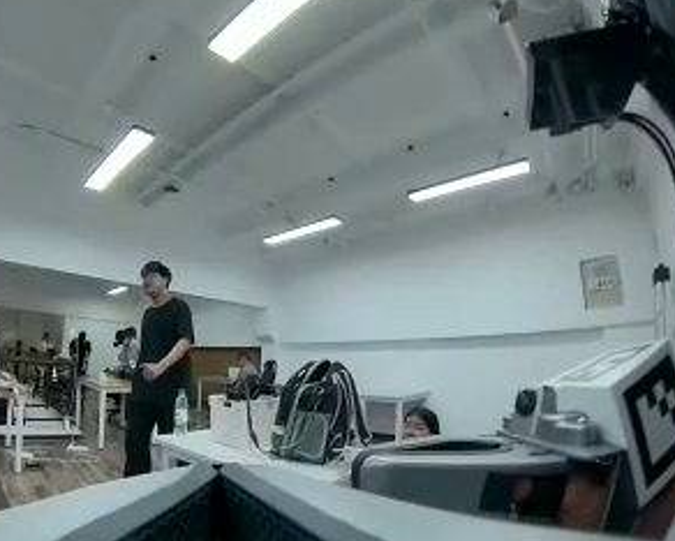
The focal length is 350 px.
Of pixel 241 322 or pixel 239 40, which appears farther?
pixel 241 322

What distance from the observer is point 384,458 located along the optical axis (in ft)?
0.56

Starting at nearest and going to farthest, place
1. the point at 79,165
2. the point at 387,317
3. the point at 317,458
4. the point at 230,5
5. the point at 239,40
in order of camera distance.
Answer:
the point at 317,458 → the point at 239,40 → the point at 230,5 → the point at 79,165 → the point at 387,317

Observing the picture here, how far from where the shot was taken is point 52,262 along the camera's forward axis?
3414mm

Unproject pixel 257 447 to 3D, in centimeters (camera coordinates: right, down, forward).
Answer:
(-29.4, 72.8, 130.9)

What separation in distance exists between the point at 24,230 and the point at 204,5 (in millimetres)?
3394

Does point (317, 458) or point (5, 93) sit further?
point (5, 93)

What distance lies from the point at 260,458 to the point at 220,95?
3.25 meters

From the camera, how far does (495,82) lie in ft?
10.18

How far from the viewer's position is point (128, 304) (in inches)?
226.08

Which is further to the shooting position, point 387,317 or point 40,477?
point 387,317

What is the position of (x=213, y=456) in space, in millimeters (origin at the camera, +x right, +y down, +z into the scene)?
(-446, 734, 1193)

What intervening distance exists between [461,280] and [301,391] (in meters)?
3.98

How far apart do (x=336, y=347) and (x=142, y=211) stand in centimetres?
368.8

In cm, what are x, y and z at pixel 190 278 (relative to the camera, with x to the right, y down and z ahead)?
(-230.0, 11.0, 521.2)

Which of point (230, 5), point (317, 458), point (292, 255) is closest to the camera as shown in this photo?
point (317, 458)

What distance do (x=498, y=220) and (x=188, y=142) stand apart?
4012 millimetres

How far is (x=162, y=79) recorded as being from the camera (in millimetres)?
2829

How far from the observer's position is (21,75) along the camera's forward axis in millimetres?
2241

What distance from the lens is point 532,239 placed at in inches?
177.78

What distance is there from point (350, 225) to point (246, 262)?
2.08 m

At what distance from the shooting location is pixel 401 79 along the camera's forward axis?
10.137 ft

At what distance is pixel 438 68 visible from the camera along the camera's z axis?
2.96 meters
